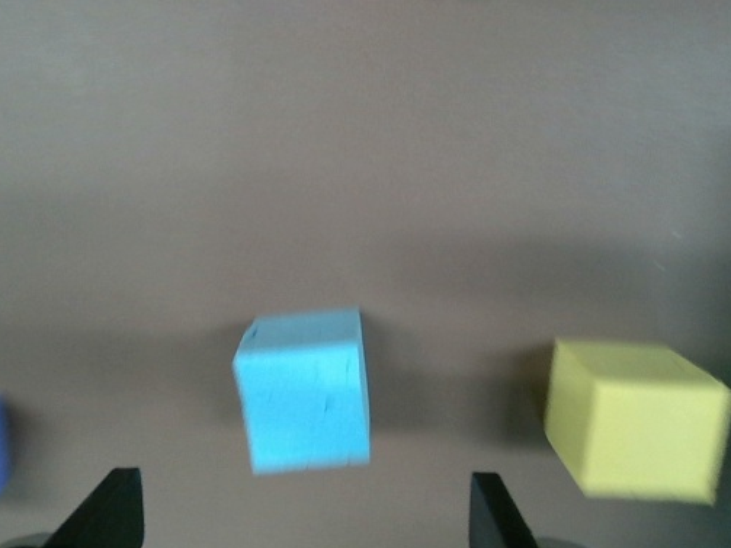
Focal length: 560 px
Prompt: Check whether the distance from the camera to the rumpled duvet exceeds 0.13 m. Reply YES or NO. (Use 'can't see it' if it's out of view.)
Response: can't see it

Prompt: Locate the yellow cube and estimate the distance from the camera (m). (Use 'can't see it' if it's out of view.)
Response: column 637, row 416, 0.270 m

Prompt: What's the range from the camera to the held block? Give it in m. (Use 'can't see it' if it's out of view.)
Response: can't see it

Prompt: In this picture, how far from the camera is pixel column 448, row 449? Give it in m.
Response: 0.338 m

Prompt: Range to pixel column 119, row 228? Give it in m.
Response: 0.305 m

